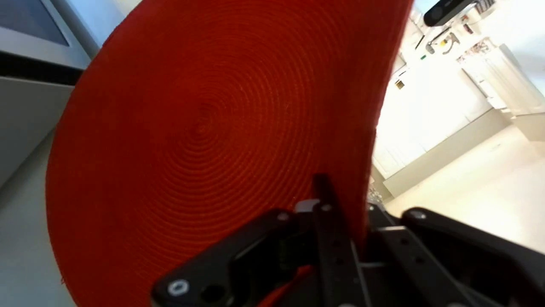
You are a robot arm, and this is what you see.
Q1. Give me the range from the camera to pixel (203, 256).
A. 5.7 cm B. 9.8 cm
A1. B. 9.8 cm

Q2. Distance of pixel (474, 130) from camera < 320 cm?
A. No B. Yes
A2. A. No

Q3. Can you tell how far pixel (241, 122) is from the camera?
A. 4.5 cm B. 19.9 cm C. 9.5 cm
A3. B. 19.9 cm

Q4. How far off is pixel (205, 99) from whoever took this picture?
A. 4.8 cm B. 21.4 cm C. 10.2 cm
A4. B. 21.4 cm

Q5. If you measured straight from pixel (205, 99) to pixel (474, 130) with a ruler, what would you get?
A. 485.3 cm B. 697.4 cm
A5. A. 485.3 cm

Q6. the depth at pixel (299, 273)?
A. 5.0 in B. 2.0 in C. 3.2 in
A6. A. 5.0 in

